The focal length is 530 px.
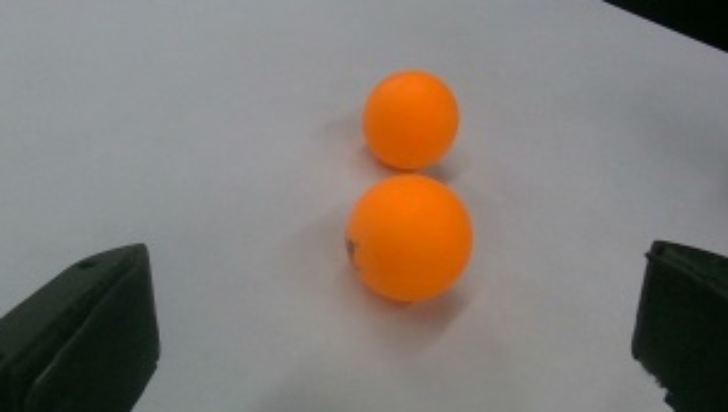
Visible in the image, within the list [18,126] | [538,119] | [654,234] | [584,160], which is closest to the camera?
[18,126]

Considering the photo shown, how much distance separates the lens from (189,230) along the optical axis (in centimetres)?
17.9

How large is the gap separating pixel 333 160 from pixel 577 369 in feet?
0.402

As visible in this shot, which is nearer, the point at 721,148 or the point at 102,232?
the point at 102,232

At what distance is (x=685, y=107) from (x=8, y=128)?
37.2 centimetres

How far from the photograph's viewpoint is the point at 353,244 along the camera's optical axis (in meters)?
0.159

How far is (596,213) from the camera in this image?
0.236 meters

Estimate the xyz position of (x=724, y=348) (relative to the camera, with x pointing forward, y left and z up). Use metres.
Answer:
(0.069, -0.047, -0.019)

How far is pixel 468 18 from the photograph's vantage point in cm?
37.9

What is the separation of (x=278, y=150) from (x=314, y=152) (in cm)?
1.5

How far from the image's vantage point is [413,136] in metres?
0.206

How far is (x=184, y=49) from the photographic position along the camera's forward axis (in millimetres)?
266

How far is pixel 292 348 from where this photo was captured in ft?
0.503

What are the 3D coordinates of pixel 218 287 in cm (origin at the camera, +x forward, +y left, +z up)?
(16.4, 4.6, -2.6)

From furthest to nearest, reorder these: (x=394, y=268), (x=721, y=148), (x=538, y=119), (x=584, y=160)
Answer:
(x=721, y=148)
(x=538, y=119)
(x=584, y=160)
(x=394, y=268)

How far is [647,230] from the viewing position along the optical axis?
0.234m

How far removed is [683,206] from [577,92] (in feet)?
0.328

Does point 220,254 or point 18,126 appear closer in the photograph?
point 220,254

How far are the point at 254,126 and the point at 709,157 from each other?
0.249 m

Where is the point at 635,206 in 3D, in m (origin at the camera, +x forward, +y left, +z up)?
(0.247, -0.125, 0.000)

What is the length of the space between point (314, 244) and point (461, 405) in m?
0.073

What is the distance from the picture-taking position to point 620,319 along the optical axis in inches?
7.51

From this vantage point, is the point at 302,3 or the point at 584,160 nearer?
the point at 584,160
